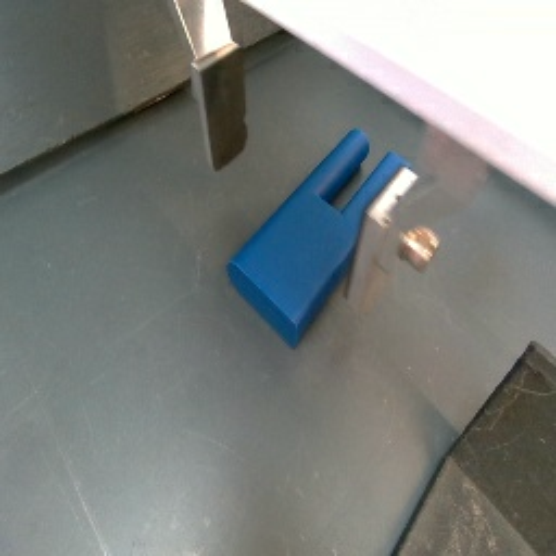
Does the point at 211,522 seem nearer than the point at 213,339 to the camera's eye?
Yes

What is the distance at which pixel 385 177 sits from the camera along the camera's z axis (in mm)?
172

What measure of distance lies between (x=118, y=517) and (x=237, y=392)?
2.00 inches

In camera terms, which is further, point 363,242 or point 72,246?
point 72,246

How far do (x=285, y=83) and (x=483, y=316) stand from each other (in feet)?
0.537

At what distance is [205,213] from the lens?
175 mm

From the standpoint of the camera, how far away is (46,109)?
0.174m

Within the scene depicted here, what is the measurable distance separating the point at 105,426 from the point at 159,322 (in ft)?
0.120

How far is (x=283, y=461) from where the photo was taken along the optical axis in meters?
0.123

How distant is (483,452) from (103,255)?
167 millimetres

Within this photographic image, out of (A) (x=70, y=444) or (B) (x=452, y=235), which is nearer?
(A) (x=70, y=444)

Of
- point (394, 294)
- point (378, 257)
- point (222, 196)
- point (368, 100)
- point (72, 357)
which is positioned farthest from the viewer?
point (368, 100)

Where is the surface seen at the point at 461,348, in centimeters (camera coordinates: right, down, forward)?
(8.4, 2.3, 14.8)

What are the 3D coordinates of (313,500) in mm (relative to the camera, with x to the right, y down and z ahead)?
(15, 58, 118)

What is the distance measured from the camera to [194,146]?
197mm

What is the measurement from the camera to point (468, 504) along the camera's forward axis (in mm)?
113

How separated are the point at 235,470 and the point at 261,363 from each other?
1.28 inches

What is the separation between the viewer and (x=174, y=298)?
15.1 centimetres

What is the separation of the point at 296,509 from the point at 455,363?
0.083 meters

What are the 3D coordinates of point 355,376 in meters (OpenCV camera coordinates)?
(0.034, 0.031, 0.139)

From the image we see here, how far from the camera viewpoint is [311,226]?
0.155 m

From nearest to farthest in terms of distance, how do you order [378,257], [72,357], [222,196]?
[378,257] → [72,357] → [222,196]

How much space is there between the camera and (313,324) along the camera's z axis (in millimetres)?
149
